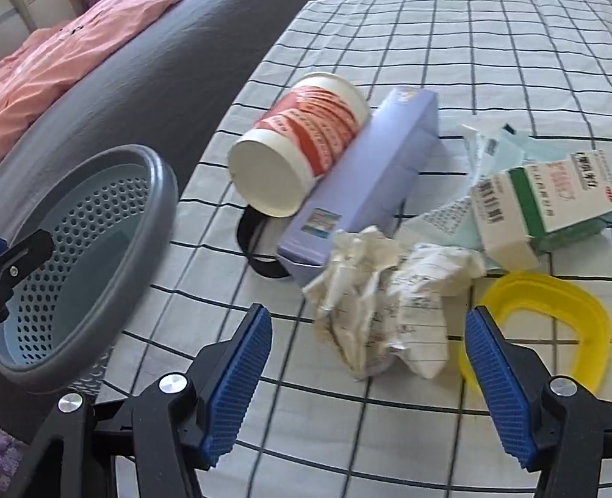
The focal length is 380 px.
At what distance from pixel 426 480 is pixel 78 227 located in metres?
0.45

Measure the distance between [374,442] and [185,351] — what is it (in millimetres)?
124

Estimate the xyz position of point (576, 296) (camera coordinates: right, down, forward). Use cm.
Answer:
(13.4, 2.7, 15.1)

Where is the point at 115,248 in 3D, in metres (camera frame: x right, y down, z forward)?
(-0.255, 0.004, 0.454)

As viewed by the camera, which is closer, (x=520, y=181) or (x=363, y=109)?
(x=520, y=181)

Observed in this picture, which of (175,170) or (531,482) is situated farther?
(175,170)

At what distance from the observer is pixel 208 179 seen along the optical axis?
302mm

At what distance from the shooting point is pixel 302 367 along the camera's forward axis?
194 millimetres

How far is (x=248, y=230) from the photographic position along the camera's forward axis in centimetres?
25.3

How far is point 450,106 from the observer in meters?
0.28

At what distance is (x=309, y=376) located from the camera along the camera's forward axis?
0.19 metres

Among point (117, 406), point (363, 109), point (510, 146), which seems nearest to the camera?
point (117, 406)

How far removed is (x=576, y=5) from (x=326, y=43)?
0.36 m

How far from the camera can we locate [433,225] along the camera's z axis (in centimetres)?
19.5

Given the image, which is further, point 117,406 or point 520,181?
point 520,181

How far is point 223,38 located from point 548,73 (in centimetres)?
60.0

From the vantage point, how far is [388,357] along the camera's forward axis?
15.7cm

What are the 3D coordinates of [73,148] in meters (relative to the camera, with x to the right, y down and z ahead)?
(-0.337, -0.130, 0.446)

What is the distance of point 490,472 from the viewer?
0.440ft

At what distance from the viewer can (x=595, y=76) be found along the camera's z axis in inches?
9.79

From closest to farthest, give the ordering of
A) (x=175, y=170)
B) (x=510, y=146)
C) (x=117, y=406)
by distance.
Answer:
(x=117, y=406)
(x=510, y=146)
(x=175, y=170)

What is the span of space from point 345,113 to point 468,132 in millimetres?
81

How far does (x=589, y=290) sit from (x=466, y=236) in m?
0.08
